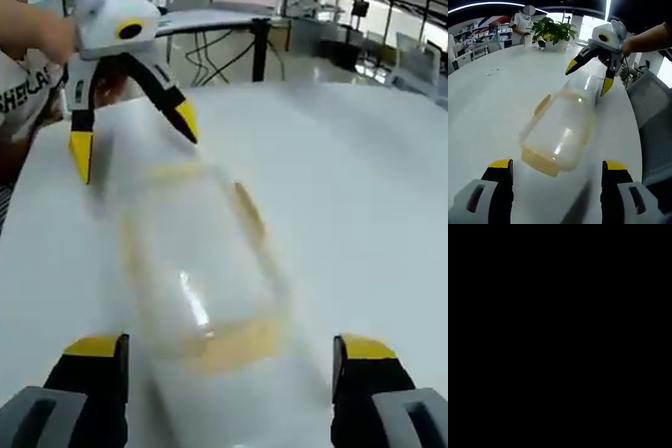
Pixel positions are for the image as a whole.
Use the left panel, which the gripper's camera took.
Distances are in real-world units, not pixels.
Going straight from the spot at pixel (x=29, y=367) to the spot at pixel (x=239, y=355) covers 165 mm.
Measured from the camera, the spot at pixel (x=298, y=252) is 211 mm away.
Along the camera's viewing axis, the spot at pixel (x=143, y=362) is 149 mm out.
